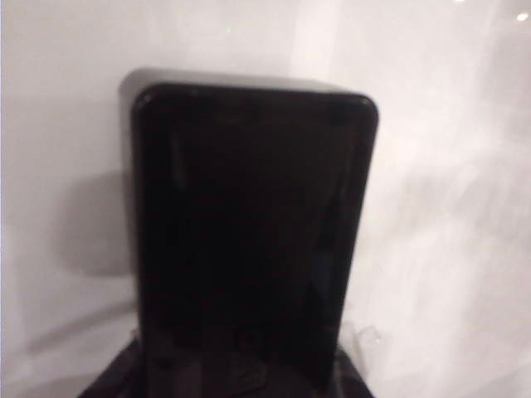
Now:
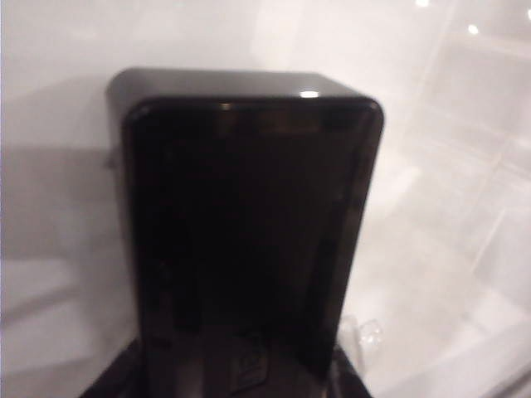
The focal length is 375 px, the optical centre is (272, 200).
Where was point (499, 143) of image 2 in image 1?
out of view
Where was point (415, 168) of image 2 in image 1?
[515, 150]
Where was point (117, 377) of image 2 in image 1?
on the gripper
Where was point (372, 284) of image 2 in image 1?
[476, 279]
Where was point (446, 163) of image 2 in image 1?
out of view
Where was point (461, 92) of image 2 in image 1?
out of view
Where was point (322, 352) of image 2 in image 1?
on the gripper
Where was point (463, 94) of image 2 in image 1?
out of view
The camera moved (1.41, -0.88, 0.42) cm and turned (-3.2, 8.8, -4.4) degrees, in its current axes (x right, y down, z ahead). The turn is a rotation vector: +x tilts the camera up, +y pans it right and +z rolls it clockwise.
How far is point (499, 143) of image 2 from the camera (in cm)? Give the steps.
Same point in image 1: out of view, so can't triangulate
Depth ≈ 18.4 cm
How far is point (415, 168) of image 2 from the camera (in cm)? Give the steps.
Same point in image 1: (515, 150)
Lens distortion: small
Without the rotation = (515, 150) rotated by (3.2, -8.8, 4.4) degrees = (445, 149)
Shift in x = 445 - 415 = 30 px
Pixels from centre = 445 - 272 = 173 px
Depth = (focal length · move right - pixels from centre · move ahead) / shift = (375 · 1.41 - 173 · 0.42) / 30 = (528.75 - 72.66) / 30 = 456.09 / 30 = 15.2 cm
